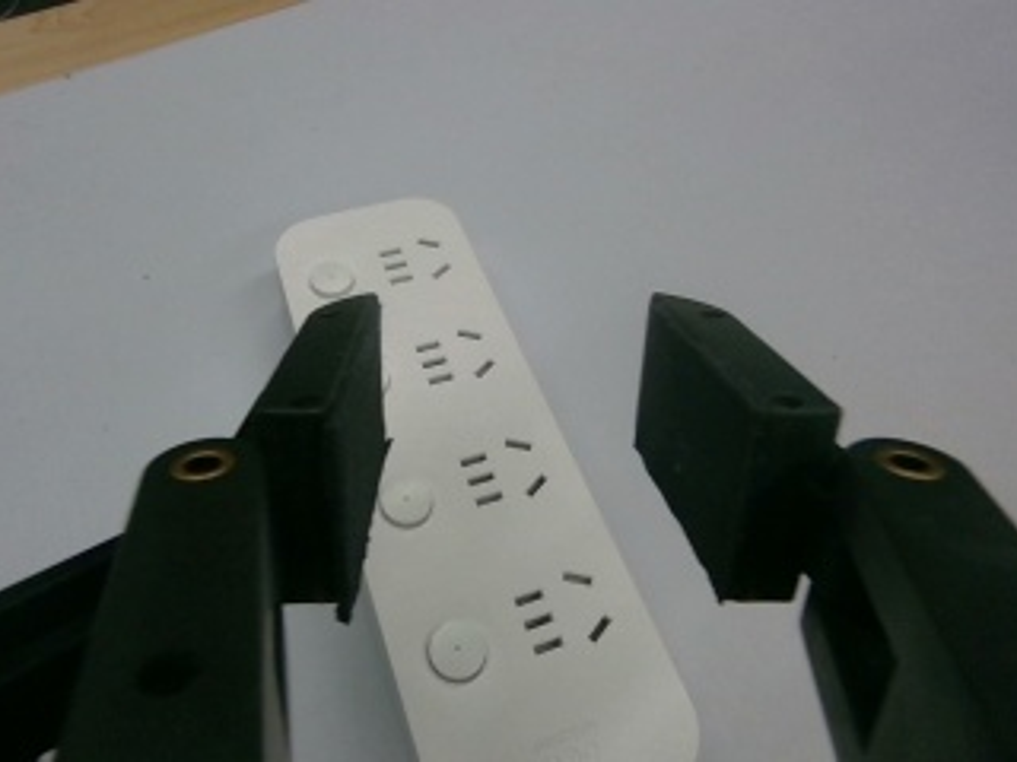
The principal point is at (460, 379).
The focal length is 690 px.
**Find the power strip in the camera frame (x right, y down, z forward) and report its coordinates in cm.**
[1.8, 7.2, 16.8]

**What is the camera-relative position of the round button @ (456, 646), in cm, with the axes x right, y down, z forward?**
[-0.1, 6.6, 16.9]

